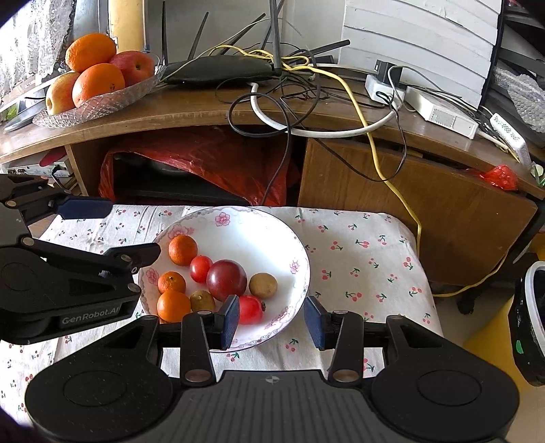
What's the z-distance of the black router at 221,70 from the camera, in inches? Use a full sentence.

Measured from the camera, the black router at 221,70 is 13.2 in away.

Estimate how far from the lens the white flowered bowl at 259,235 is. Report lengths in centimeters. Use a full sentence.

From the viewpoint of this photo, the white flowered bowl at 259,235 is 29.4 cm away.

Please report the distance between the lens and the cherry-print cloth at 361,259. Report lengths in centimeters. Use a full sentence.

From the lens, the cherry-print cloth at 361,259 is about 29.1 cm away.

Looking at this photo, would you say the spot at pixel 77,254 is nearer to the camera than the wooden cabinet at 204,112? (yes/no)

yes

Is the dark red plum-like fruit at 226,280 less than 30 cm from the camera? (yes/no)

yes

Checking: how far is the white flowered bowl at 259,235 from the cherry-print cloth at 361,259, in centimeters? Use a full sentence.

distance from the white flowered bowl at 259,235 to the cherry-print cloth at 361,259 is roughly 12.5 cm

